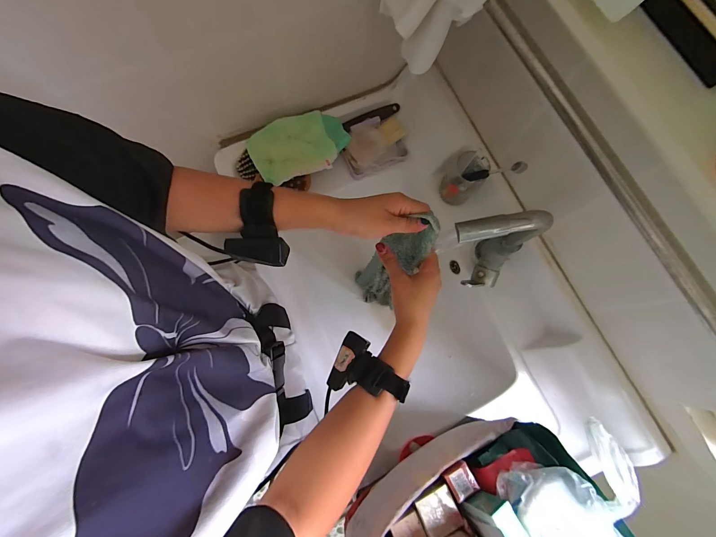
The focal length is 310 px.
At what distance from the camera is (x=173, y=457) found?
18.8 centimetres

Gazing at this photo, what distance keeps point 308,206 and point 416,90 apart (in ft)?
1.45

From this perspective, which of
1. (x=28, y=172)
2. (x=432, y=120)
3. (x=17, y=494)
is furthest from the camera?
(x=432, y=120)

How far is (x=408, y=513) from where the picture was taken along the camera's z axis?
345mm

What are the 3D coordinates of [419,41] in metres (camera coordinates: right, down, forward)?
(0.080, -0.299, 0.411)

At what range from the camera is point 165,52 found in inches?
15.96

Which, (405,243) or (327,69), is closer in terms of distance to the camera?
(405,243)

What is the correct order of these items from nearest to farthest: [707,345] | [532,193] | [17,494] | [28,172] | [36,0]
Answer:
[17,494]
[28,172]
[36,0]
[707,345]
[532,193]

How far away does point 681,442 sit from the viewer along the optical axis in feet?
1.55

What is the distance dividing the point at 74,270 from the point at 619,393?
69.1 centimetres

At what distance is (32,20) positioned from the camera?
32.9cm

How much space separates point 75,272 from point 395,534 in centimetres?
38.3

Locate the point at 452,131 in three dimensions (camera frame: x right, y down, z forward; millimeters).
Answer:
(187, -273, 622)

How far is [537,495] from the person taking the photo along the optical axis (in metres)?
0.32

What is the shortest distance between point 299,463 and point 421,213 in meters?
0.30

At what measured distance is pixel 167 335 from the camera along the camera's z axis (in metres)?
0.22

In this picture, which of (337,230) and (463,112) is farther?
(463,112)

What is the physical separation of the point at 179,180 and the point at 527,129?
0.52 m

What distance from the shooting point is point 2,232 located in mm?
159

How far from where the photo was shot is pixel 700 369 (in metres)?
0.40

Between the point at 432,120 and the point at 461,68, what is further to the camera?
the point at 432,120

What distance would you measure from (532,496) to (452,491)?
8.1 cm

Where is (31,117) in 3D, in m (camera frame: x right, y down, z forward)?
(-0.260, -0.120, 0.249)
